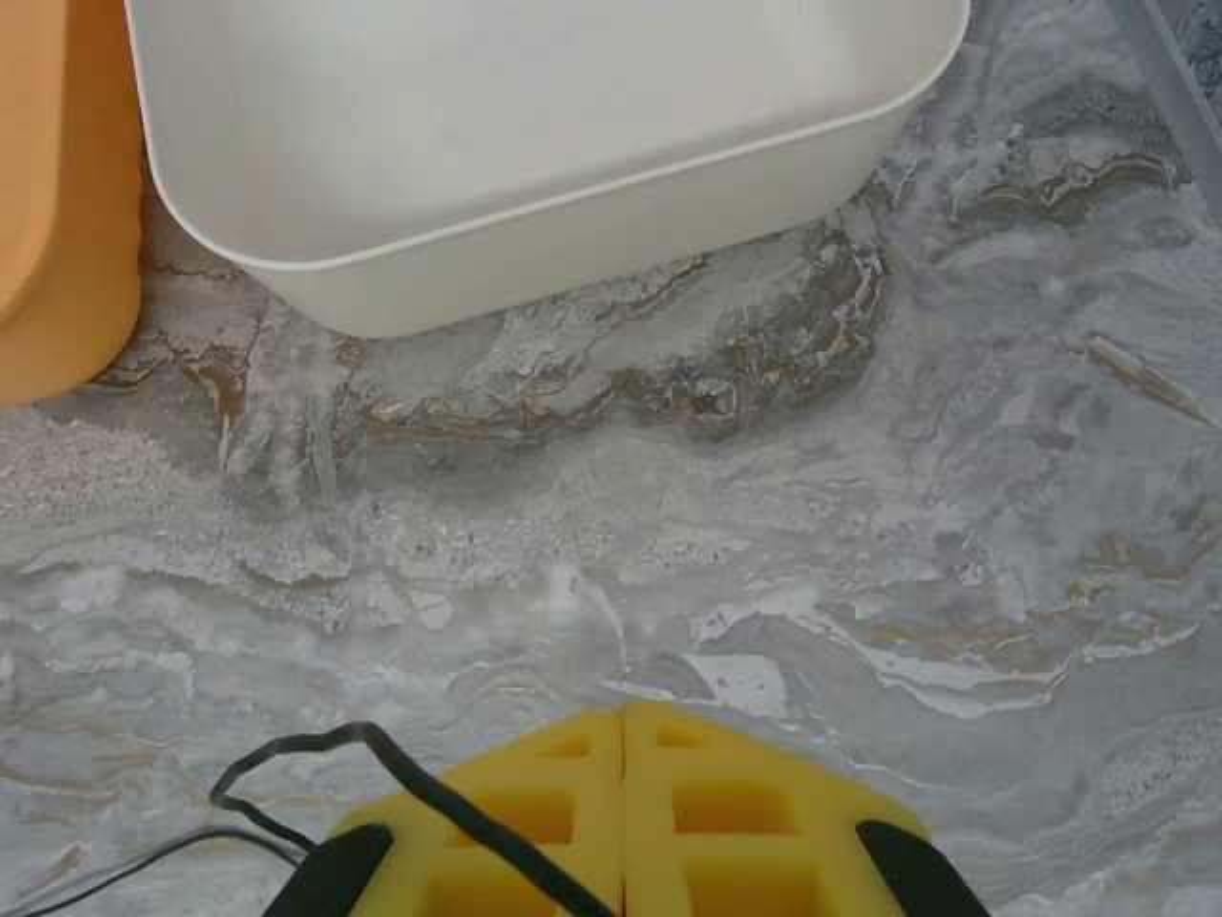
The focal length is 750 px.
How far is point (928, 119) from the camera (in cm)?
30.2
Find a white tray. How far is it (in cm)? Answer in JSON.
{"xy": [426, 163], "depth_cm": 29.9}
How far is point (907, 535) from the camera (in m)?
0.262
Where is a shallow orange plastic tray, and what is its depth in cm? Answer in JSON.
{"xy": [69, 115], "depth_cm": 23.3}
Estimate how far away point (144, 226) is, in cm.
30.0
